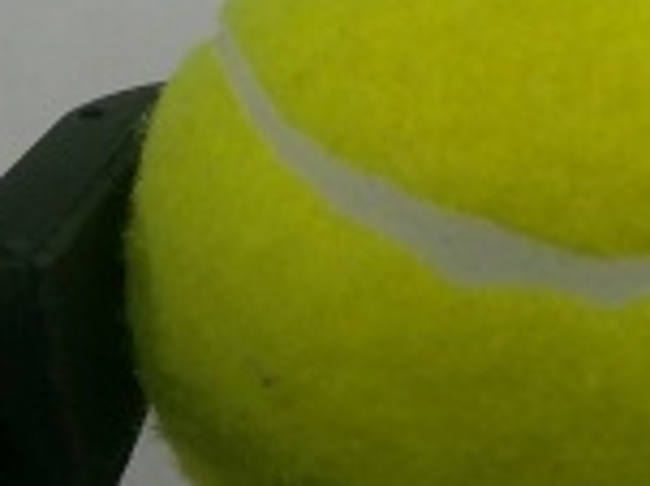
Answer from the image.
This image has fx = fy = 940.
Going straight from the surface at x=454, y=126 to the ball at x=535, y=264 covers 0.01 meters.
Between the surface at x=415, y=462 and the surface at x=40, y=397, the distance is 0.03 meters.
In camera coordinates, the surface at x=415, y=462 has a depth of 0.06 meters.
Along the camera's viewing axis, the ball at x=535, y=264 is 0.06 meters out.
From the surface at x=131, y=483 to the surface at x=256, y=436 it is 0.13 meters.
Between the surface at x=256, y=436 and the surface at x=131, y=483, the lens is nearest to the surface at x=256, y=436.
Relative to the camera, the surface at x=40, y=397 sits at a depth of 0.08 meters.
